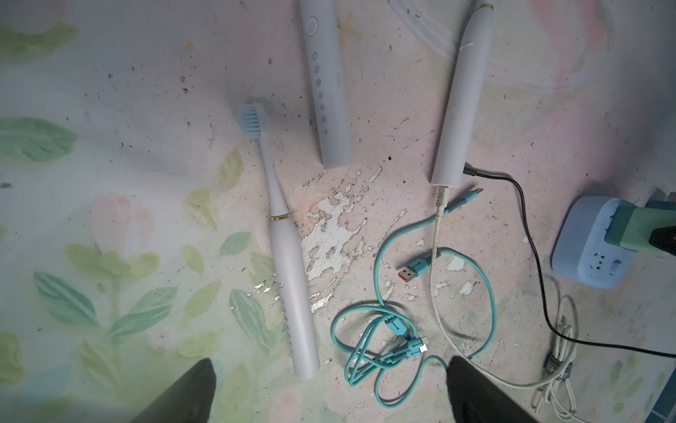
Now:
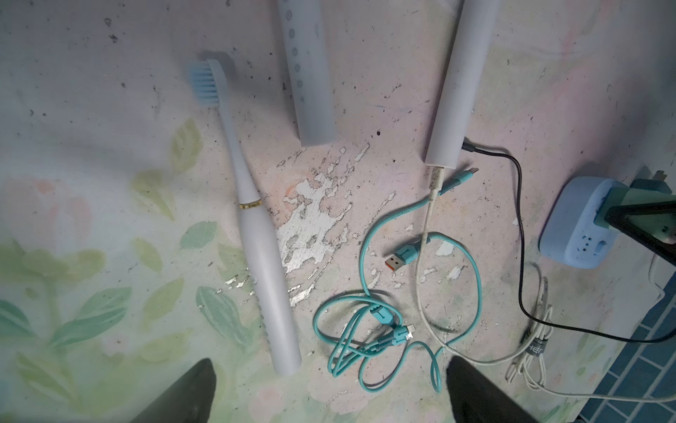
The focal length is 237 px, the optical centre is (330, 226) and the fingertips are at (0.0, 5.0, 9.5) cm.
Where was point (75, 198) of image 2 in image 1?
[144, 210]
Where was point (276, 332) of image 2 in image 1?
[298, 336]
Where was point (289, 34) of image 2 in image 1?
[316, 83]
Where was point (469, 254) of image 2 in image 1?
[481, 270]
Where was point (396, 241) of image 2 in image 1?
[409, 255]
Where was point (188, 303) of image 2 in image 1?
[222, 304]
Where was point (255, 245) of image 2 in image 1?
[283, 253]
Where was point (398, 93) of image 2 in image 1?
[406, 125]
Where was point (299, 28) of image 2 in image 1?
[324, 78]
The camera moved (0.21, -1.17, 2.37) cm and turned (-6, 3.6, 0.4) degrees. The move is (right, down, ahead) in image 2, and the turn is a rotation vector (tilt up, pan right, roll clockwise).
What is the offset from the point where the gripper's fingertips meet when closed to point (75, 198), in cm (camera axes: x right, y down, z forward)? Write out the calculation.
Same point in image 1: (144, 210)
Lens distortion: small
With the camera's turn undone = (144, 210) rotated by (6, -3.6, -0.4) degrees = (116, 185)
Parallax in x = 116 - 75 = 41 px
Pixels from centre = 116 - 330 = -214 px
Depth = (focal length * move right - pixels from centre * move ahead) / parallax = (237 * 0.21 - (-214) * 2.37) / 41 = (49.77 - (-507.18)) / 41 = 556.95 / 41 = 13.6 cm
Right of the camera = (x - centre x) * depth / focal length = (75 - 330) * 13.6 / 237 = -14.6 cm
Down from the camera = (y - centre y) * depth / focal length = (198 - 226) * 13.6 / 237 = -1.6 cm
From the fingertips = (right, down, depth) - fingertips = (-14.6, -1.6, 13.6) - (0.0, 5.0, 9.5) = (-14.6, -6.6, 4.1) cm
Between the fingers? no
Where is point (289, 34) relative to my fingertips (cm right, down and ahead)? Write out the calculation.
Same point in image 1: (316, 83)
Lens distortion: small
With the camera's turn undone = (316, 83) rotated by (6, -3.6, -0.4) degrees = (298, 46)
Parallax in y = 46 - 34 = 12 px
Pixels from centre = 46 - 226 = -180 px
Depth = (focal length * move down - pixels from centre * move ahead) / parallax = (237 * (-1.17) - (-180) * 2.37) / 12 = (-277.29 - (-426.6)) / 12 = 149.31 / 12 = 12.4 cm
Right of the camera: about -2.2 cm
Down from the camera: about -9.4 cm
From the fingertips = (right, down, depth) - fingertips = (-2.2, -9.4, 12.4) - (0.0, 5.0, 9.5) = (-2.2, -14.4, 2.9) cm
Between the fingers? no
